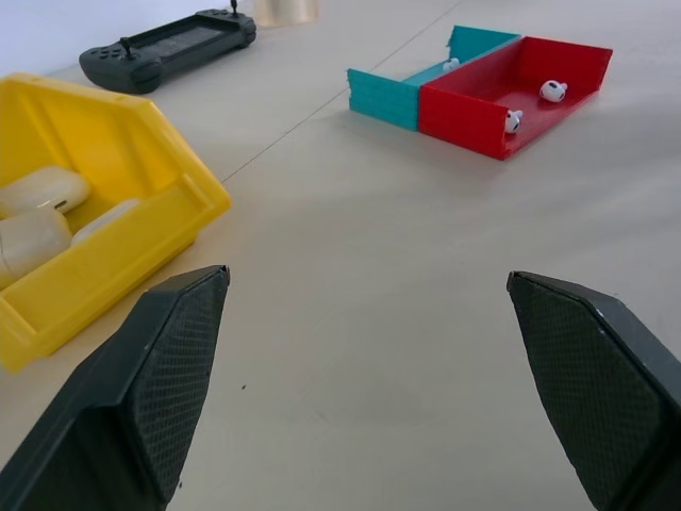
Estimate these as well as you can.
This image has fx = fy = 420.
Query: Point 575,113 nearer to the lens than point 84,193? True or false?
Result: false
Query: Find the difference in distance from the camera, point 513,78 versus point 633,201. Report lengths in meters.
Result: 0.138 m
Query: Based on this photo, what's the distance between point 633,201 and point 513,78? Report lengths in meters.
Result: 0.194 m
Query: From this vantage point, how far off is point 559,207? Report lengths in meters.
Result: 0.259 m
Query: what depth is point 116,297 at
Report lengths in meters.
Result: 0.203 m
